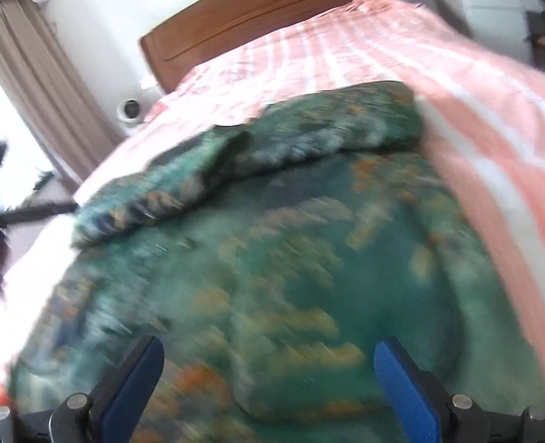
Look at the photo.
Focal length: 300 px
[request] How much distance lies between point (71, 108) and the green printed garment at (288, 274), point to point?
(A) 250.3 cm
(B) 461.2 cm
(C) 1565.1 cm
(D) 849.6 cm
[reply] A
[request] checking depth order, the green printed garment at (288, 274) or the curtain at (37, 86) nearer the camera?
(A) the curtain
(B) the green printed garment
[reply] B
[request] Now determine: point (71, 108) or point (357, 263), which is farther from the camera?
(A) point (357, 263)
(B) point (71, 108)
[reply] B
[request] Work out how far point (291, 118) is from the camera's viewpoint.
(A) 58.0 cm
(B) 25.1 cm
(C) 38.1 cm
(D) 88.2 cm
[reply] C
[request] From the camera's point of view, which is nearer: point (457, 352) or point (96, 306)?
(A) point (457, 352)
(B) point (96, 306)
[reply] A
